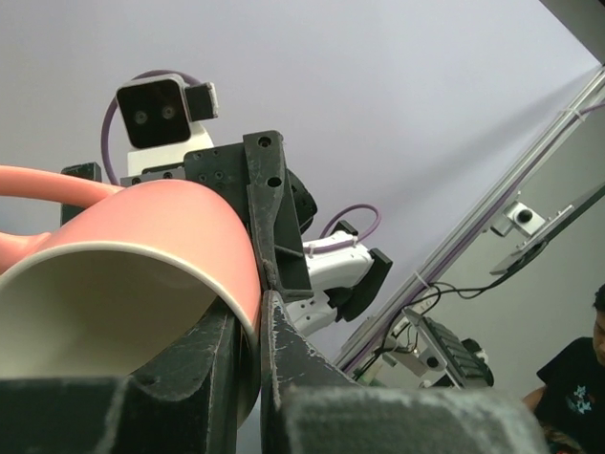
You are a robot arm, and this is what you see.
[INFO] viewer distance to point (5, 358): 11.4 cm
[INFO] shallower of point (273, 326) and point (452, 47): point (273, 326)
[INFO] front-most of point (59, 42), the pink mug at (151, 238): the pink mug at (151, 238)
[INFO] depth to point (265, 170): 22.9 cm
